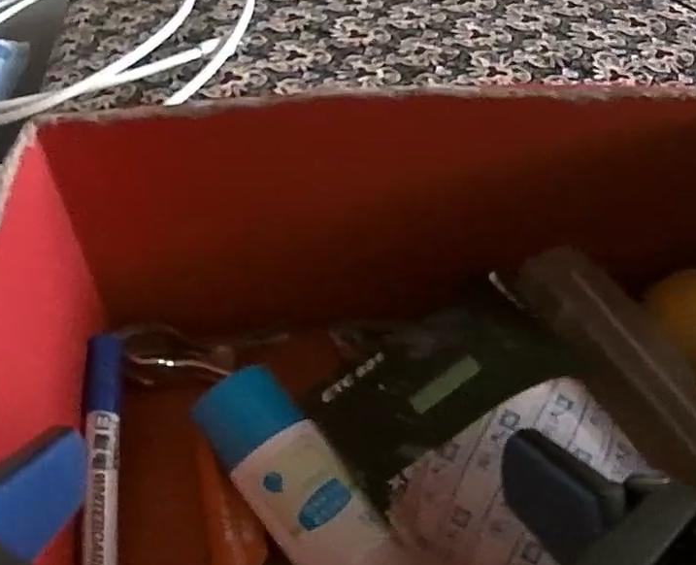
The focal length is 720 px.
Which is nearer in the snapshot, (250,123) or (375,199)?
(250,123)

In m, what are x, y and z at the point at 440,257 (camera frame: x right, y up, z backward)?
(0.036, 0.010, -0.281)

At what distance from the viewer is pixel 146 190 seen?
24.8 centimetres

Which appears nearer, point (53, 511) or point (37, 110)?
point (53, 511)

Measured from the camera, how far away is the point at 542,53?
0.458 m

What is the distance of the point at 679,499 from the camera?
0.089 m

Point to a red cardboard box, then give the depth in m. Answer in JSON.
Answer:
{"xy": [380, 107], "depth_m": 0.230}

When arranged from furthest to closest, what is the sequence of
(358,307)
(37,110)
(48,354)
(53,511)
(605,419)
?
(37,110), (358,307), (48,354), (605,419), (53,511)

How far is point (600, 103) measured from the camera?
23.3 centimetres

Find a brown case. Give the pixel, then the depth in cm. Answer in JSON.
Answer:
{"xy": [642, 383], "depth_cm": 24.0}

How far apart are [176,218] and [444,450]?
12.7cm

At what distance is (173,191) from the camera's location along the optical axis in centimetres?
24.9

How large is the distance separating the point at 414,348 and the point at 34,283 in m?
0.137

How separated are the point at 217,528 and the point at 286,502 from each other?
2.9 cm

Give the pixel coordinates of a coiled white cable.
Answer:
[88,44]

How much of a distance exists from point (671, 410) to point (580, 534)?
15.1 centimetres

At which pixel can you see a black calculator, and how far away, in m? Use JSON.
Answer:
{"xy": [438, 393], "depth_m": 0.255}

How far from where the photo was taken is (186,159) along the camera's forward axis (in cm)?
24.0

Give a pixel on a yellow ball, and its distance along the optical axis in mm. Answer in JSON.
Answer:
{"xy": [695, 301], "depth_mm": 262}

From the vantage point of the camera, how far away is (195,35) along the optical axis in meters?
0.479

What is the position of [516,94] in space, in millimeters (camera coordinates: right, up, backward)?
(56, 62, -230)

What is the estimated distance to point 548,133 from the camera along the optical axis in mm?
241

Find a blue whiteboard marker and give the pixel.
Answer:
(100, 490)
